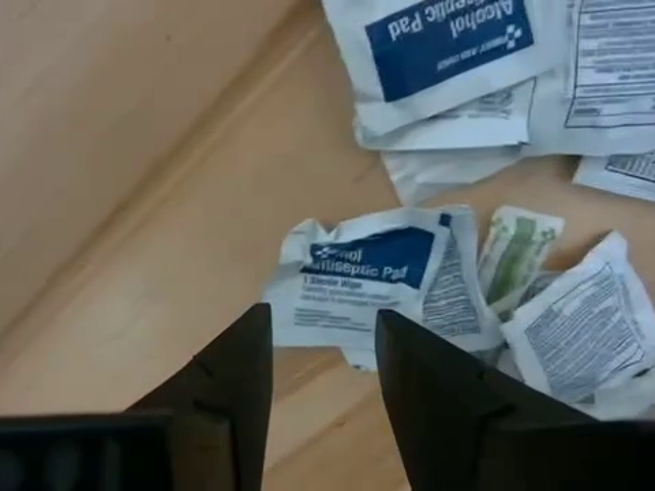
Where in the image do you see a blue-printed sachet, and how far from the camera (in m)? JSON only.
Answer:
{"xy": [374, 266], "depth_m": 0.127}

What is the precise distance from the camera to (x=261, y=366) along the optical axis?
81 mm

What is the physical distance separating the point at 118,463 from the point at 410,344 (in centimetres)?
6.2

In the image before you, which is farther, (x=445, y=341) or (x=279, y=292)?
(x=279, y=292)

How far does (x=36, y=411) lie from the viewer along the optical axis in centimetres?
13.7

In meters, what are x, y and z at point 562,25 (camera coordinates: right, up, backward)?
(0.055, 0.052, -0.108)

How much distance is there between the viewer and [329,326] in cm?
13.4

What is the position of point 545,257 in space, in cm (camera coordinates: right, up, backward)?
(6.4, -0.3, -13.5)

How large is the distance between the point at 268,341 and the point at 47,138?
0.259ft

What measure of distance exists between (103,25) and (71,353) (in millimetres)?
96

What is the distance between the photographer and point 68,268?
12.1cm

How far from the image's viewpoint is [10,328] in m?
0.12

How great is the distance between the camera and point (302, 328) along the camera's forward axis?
13.4 centimetres

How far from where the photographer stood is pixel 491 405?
0.06 metres

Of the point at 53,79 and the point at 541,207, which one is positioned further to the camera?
the point at 541,207

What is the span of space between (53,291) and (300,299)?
7.3 cm

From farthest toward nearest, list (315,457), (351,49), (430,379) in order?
(315,457) > (351,49) > (430,379)

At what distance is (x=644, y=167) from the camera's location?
0.12 metres
